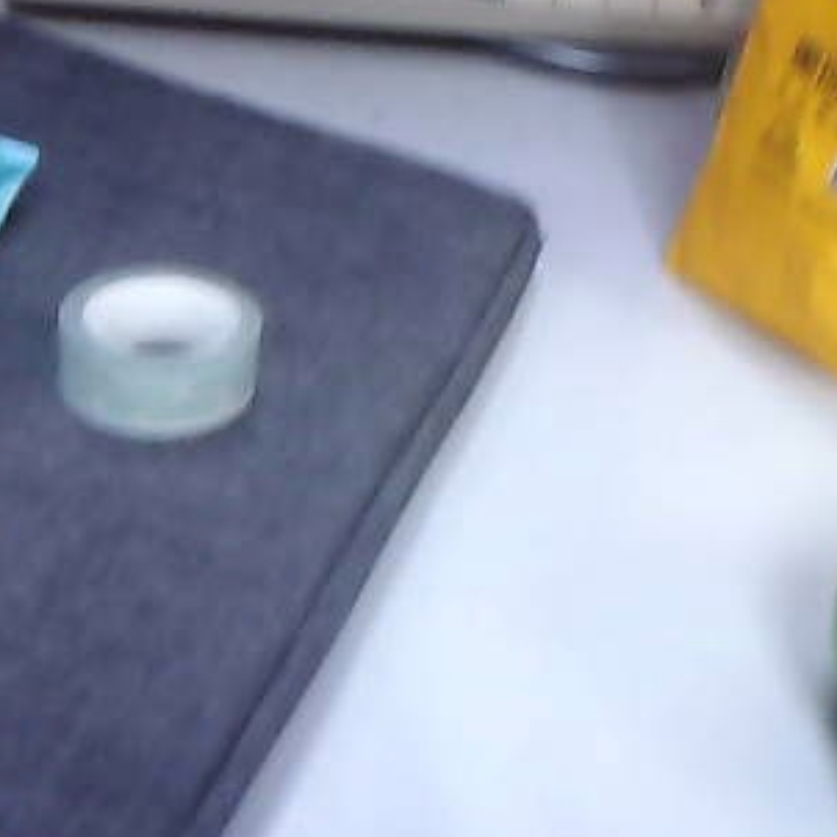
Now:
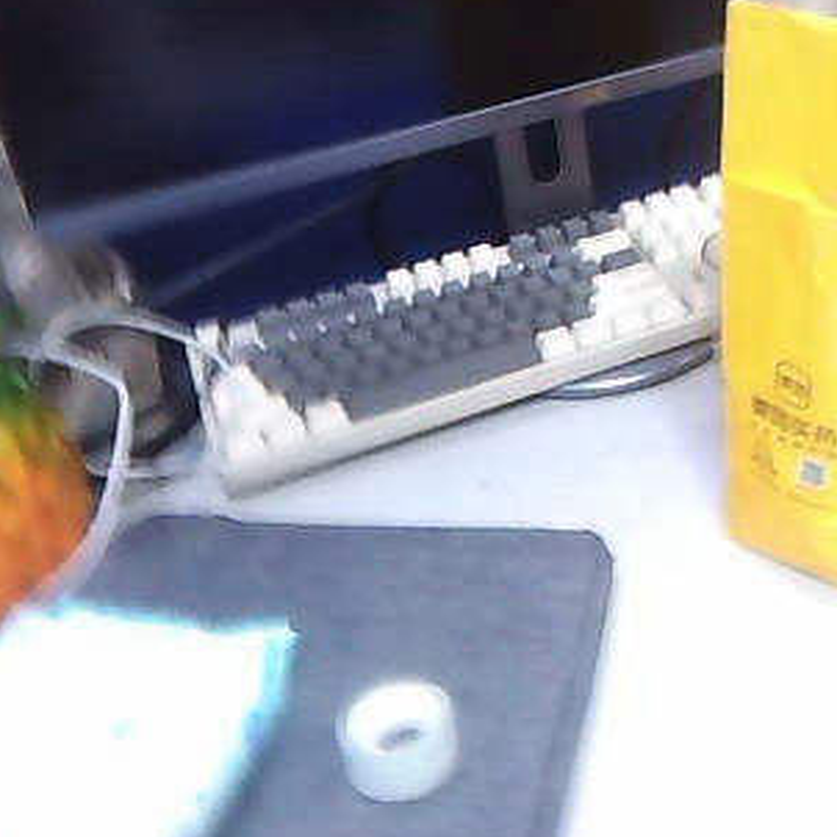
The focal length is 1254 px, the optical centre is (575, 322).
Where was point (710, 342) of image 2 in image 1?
[725, 54]
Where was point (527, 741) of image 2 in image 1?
[363, 420]
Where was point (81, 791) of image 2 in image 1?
out of view
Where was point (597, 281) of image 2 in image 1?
out of view
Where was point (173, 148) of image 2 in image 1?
out of view
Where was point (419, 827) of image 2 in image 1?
[152, 484]
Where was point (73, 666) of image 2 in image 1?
out of view
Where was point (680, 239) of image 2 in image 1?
out of view
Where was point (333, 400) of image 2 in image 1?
out of view
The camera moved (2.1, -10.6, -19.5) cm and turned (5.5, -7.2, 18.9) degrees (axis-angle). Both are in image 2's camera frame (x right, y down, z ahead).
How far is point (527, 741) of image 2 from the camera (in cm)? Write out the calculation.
In image 1: (363, 420)
Lens distortion: small
Corrected for the turn = (363, 420) rotated by (-5.5, 7.2, -18.9) degrees = (581, 577)
Disparity in y = 577 - 741 = -164 px
Pixels from centre = 577 - 322 = 255 px
Depth = (focal length * move down - pixels from centre * move ahead) / disparity = (1254 * (-10.6) - 255 * (-19.5)) / (-164) = (-13292.4 - (-4972.5)) / (-164) = -8319.9 / (-164) = 50.7 cm
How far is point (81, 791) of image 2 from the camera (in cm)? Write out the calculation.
In image 1: out of view, so can't triangulate
Estimated depth ≈ 46.0 cm
